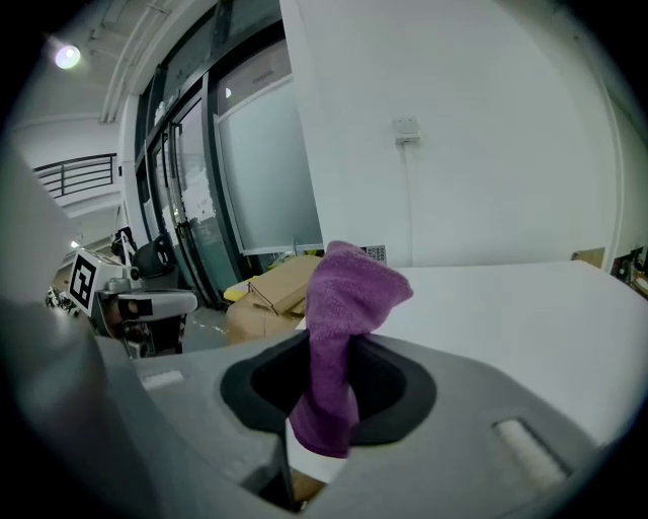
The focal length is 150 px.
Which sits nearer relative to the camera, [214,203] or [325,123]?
[325,123]

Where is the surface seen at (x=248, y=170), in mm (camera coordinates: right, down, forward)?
(-595, -661, 1017)

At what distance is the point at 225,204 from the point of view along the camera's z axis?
111.9cm

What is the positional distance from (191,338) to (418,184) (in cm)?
238.2

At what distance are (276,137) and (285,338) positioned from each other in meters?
1.200

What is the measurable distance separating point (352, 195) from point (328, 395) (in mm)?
579

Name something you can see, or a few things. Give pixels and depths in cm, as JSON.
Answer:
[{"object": "cloth", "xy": [344, 293], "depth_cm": 9.6}]

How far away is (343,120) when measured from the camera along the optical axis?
1.496ft

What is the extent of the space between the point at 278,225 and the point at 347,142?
2.532 feet

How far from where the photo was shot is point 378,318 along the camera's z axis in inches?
3.80

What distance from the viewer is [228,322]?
550 millimetres

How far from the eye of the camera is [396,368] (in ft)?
0.176

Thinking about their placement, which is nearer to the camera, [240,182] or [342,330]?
[342,330]

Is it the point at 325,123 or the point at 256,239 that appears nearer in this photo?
the point at 325,123

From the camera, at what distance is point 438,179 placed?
0.440m

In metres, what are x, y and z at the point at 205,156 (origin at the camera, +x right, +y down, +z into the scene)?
(-1.014, -0.839, 0.949)

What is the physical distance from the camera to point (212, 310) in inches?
68.92

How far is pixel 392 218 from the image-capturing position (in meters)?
0.541
